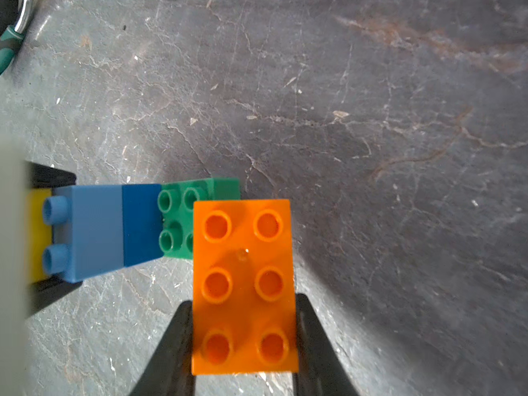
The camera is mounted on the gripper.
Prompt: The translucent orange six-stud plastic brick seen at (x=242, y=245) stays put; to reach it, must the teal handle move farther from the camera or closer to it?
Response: closer

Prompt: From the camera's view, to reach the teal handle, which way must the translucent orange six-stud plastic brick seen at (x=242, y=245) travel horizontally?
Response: left

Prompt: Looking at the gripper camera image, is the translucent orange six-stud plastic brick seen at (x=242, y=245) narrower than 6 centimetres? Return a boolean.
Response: true

